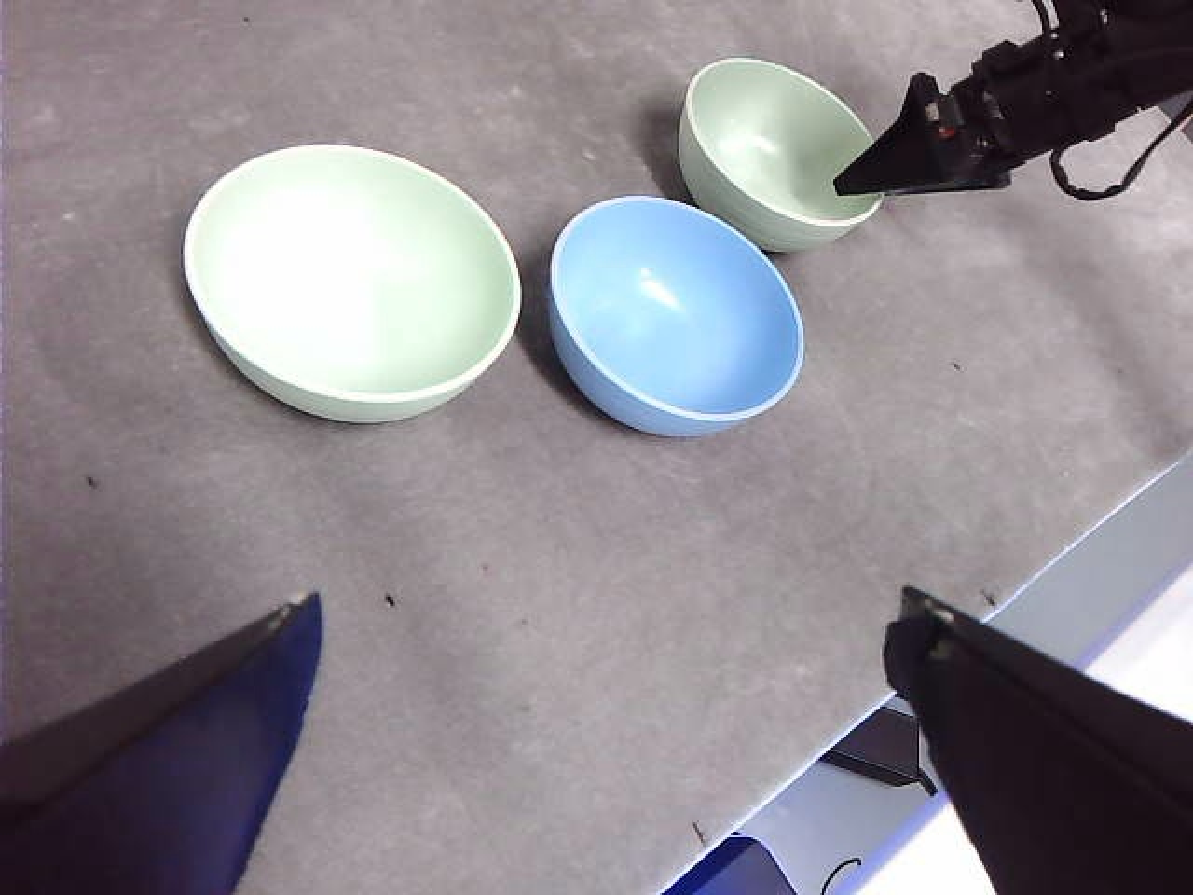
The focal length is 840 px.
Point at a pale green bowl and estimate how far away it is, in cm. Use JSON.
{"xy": [349, 278], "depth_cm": 41.4}
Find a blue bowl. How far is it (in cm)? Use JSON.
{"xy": [677, 330], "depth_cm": 46.9}
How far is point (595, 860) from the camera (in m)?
0.328
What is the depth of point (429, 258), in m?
0.418
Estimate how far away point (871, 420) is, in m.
0.508
